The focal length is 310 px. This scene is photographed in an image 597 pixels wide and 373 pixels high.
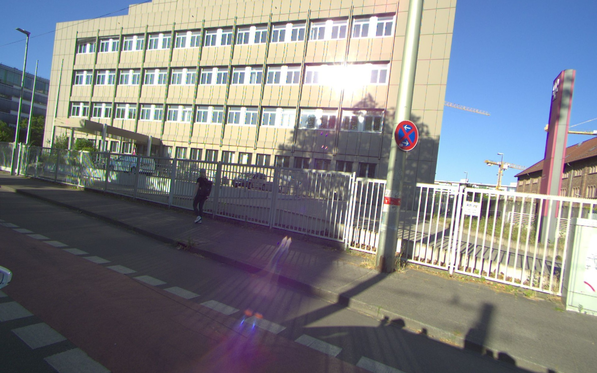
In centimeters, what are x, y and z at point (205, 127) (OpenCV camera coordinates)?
(-1168, -798, 3787)

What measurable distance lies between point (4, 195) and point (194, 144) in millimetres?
27063

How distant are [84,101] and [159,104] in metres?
14.2

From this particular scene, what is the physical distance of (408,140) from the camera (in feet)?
20.5

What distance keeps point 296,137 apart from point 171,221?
2516cm

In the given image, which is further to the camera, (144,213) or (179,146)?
(179,146)

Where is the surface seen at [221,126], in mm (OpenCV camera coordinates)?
(-9351, -7870, 36761)

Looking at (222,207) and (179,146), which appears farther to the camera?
(179,146)

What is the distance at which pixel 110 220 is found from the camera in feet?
29.9

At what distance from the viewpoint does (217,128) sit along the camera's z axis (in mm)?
37239

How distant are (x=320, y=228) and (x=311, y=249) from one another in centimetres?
123

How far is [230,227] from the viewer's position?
9.67 meters

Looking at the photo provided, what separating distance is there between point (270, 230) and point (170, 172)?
17.8ft

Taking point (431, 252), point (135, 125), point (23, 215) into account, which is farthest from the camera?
point (135, 125)

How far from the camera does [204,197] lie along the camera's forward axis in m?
9.71

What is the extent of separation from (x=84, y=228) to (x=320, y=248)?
6118 millimetres

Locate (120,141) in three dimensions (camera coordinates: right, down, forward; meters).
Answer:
(-23.43, -6.64, 40.02)

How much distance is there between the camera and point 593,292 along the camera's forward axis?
5.10m

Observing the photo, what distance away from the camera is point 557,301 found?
570 centimetres

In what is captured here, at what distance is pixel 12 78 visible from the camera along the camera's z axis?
246 ft

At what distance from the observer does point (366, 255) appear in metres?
7.69

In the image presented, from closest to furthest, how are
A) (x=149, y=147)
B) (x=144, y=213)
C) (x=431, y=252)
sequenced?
(x=431, y=252) < (x=144, y=213) < (x=149, y=147)

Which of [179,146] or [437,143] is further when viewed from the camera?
[179,146]
